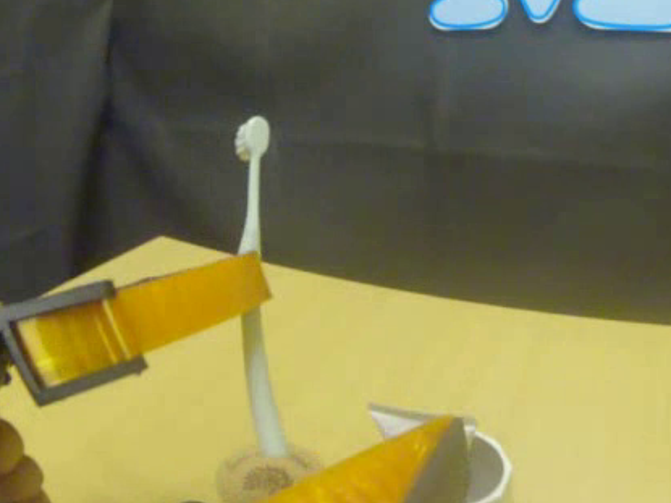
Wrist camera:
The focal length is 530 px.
> What depth would a depth sensor at the camera report for point x=553, y=366?
46.2 cm.
> Which one is closer up, point x=207, y=84 or point x=545, y=60?
Point x=545, y=60.
> How far back from the lens is point x=655, y=143?
50.0 cm.
> More than 180 cm between the camera and point x=409, y=251?
No.
> distance from point x=655, y=143 to point x=662, y=442?
38.8 cm.
